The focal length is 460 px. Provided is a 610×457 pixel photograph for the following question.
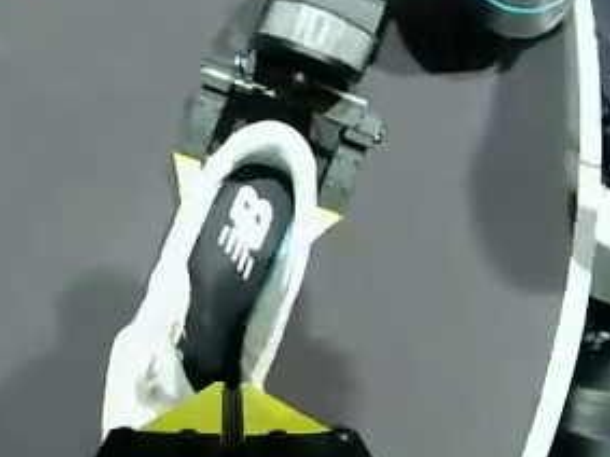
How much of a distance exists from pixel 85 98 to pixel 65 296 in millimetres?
166

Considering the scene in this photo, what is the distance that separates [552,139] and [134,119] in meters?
0.42

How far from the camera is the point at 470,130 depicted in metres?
0.42

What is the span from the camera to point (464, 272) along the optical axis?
39.0 cm

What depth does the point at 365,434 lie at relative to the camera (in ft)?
1.14

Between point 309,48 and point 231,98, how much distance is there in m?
0.10

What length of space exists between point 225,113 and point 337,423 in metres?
0.26

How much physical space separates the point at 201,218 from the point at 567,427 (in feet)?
2.30

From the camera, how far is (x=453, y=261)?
389 millimetres

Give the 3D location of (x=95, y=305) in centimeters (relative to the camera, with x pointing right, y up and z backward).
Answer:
(-15.8, -5.9, -32.0)

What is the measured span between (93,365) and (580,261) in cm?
48.0

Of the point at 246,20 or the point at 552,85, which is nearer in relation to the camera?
the point at 246,20

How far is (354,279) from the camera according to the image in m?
0.37

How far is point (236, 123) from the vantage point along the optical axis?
1.075 ft

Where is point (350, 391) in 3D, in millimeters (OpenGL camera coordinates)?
(38, -131, -352)

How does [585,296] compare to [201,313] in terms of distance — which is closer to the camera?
[201,313]

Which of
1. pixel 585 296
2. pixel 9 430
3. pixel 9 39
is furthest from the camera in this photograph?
pixel 585 296

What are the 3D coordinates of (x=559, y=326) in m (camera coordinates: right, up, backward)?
(0.262, -0.099, -0.408)

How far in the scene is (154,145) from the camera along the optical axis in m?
0.35

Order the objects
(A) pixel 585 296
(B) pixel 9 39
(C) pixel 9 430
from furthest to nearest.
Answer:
(A) pixel 585 296
(B) pixel 9 39
(C) pixel 9 430

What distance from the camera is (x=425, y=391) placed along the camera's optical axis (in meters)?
0.37

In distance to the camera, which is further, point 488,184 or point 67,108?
point 488,184

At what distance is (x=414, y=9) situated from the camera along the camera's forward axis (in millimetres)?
426
